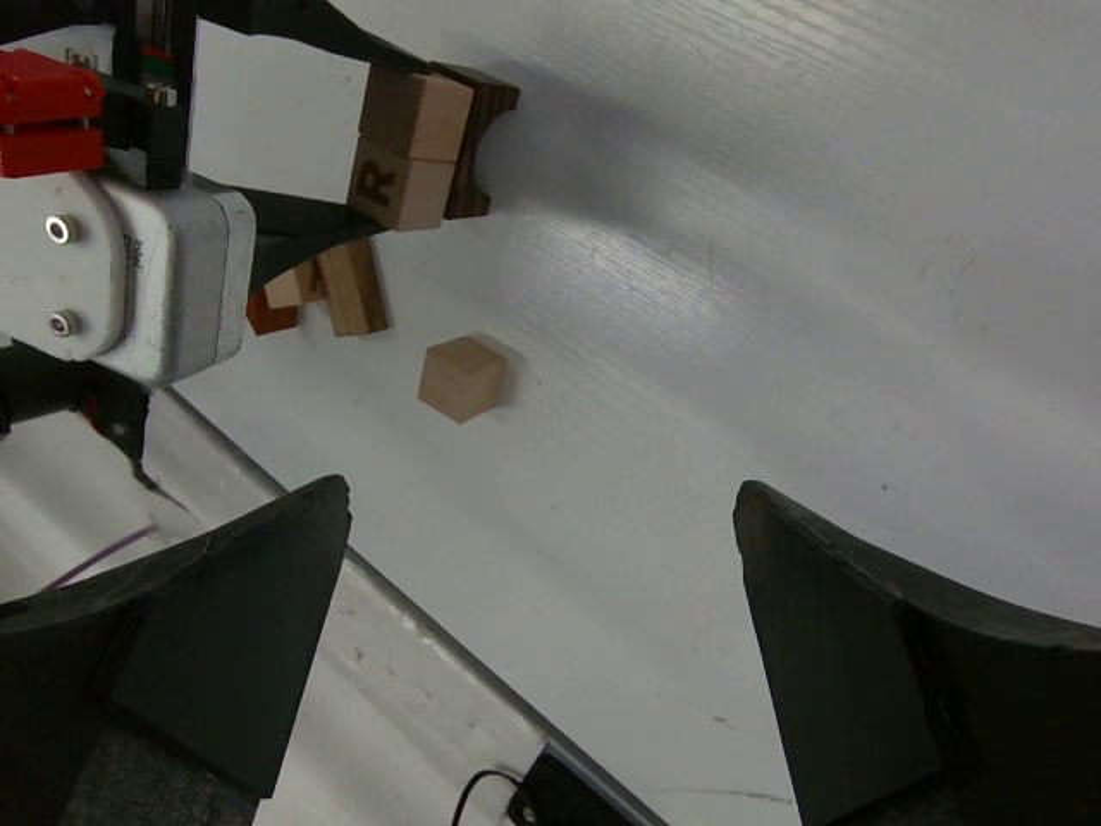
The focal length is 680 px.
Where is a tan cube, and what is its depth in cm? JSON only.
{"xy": [465, 370], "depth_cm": 32.6}
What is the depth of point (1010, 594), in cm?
25.3
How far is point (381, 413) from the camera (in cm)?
40.7
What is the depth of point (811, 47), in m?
0.23
